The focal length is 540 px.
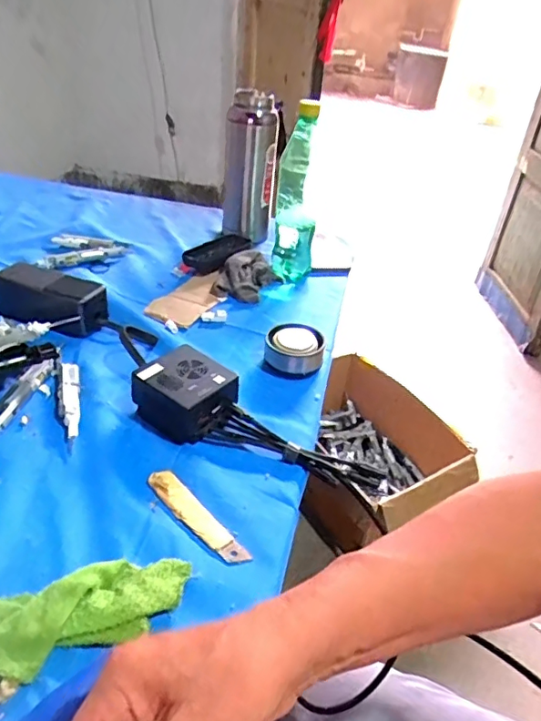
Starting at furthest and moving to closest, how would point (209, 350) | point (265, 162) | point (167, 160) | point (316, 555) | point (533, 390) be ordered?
point (167, 160) → point (533, 390) → point (316, 555) → point (265, 162) → point (209, 350)

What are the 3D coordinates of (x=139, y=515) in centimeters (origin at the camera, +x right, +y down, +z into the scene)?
(-10.4, 12.3, 42.6)

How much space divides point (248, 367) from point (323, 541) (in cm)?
64.9

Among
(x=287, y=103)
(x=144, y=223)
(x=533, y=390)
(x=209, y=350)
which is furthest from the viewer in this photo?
(x=287, y=103)

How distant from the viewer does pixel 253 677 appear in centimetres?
24.9

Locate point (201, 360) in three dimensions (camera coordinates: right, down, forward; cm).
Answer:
(-6.8, 0.0, 52.9)

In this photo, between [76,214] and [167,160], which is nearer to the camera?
[76,214]

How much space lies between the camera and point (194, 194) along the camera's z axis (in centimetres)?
208.0

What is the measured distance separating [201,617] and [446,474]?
31.37 inches

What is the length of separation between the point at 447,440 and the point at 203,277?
0.704 meters

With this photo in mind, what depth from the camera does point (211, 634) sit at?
0.259 m

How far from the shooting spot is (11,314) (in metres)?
0.626

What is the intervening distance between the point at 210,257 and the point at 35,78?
1535mm

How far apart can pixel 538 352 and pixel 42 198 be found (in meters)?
1.482

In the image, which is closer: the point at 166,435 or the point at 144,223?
the point at 166,435

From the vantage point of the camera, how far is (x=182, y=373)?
50.4 cm

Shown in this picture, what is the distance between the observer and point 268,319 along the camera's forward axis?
685mm

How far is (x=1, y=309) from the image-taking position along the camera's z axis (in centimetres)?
63.4

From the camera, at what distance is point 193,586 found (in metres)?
0.380

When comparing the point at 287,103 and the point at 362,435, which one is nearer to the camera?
the point at 362,435

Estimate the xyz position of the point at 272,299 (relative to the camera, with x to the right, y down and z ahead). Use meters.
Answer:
(0.003, -0.085, 0.739)

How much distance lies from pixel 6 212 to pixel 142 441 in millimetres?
591

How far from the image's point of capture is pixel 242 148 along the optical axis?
0.815 metres
